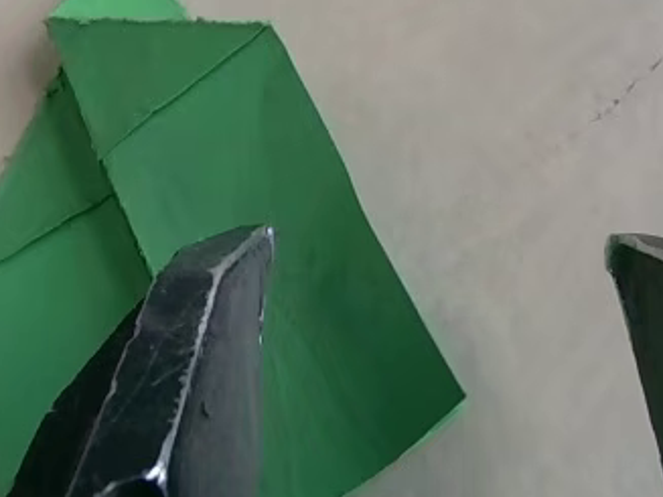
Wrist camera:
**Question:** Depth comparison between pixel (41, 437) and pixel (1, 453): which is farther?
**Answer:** Pixel (1, 453) is more distant.

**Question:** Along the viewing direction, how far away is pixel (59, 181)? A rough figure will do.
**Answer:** 160 millimetres or so.

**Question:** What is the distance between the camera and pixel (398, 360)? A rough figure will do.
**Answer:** 127 millimetres.

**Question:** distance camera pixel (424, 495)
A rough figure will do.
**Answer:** It's 119 millimetres away.

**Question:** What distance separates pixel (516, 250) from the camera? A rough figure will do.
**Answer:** Roughly 134 millimetres.

